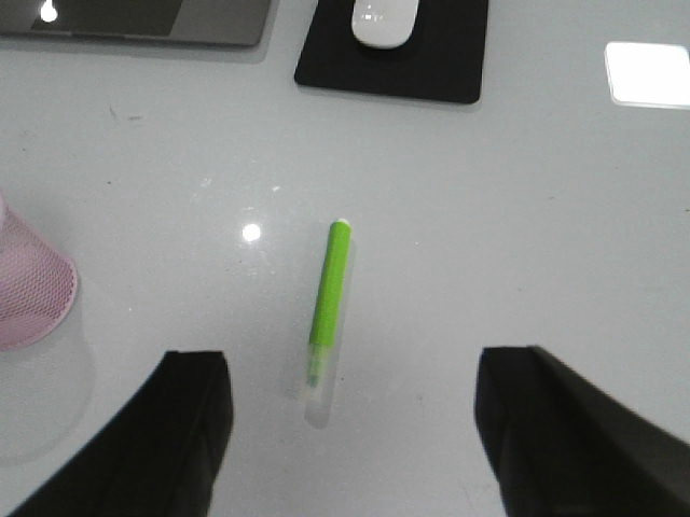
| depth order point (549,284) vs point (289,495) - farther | point (549,284) |
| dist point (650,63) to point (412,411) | 39 cm |
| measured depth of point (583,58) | 49 cm |
